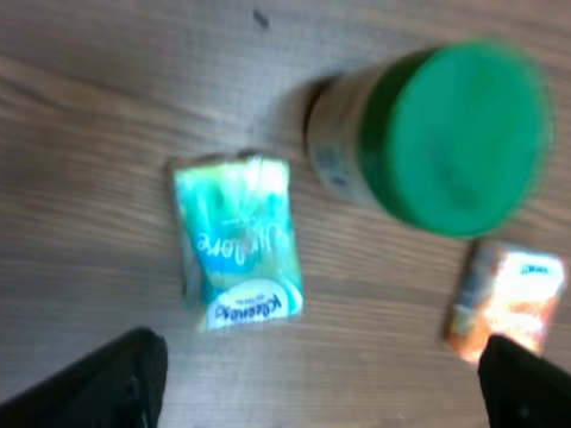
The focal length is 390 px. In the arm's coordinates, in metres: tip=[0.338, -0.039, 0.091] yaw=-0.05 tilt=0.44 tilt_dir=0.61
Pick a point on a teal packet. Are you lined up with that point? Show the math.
Teal packet: at (244, 289)
Where the gripper would land: (256, 261)
Gap right in the picture ≈ -0.005 m
Gap up in the picture ≈ -0.012 m
Picture right, in the arm's axes = (cos(yaw), sin(yaw)) = (cos(-0.05), sin(-0.05)) = (0.999, -0.050)
Picture up, in the arm's axes = (-sin(yaw), cos(yaw)) = (0.050, 0.999)
Move = gap right × picture right + gap up × picture up = -0.005 × (0.999, -0.050) + (-0.012) × (0.050, 0.999) = (-0.006, -0.012) m
New position = tip + move = (0.338, -0.039) + (-0.006, -0.012) = (0.332, -0.051) m
Length of the move = √((-0.006)² + (-0.012)²) = 0.013 m
Lined up (within 0.02 m)? 0.013 < 0.02, so yes
